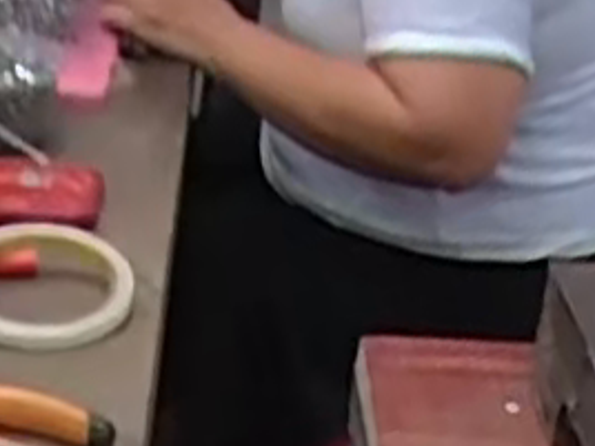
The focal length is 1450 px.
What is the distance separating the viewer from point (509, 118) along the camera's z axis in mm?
1135

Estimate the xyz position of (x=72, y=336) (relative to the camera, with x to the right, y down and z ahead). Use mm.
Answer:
(-117, 59, 759)

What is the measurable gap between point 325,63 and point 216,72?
0.321 ft

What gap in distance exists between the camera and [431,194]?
1.160 m

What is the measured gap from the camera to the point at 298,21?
1.267m

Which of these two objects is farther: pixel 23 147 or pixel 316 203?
pixel 316 203

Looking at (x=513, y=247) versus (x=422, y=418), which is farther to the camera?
(x=513, y=247)

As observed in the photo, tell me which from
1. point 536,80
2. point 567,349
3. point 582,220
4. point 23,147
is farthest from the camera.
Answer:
point 582,220

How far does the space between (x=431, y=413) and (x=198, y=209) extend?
543mm

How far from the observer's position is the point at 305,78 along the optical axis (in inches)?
48.97

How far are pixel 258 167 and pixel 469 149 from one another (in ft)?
0.850

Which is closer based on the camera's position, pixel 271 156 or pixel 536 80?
pixel 536 80

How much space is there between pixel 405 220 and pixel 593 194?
0.174 metres

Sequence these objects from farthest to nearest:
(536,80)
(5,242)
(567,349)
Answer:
(536,80) → (5,242) → (567,349)

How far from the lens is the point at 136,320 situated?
78.9cm

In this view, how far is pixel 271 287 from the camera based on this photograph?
4.459 ft

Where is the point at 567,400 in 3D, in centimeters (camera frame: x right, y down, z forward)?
(13.5, 8.9, 72.2)

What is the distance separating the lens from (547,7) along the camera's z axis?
3.726ft

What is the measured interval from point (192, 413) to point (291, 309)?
0.454ft

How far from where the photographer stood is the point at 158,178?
3.278ft

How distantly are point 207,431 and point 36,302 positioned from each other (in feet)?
2.065

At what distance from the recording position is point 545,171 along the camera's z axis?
1208mm

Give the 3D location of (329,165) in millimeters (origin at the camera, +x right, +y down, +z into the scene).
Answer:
(28, -49, 1234)
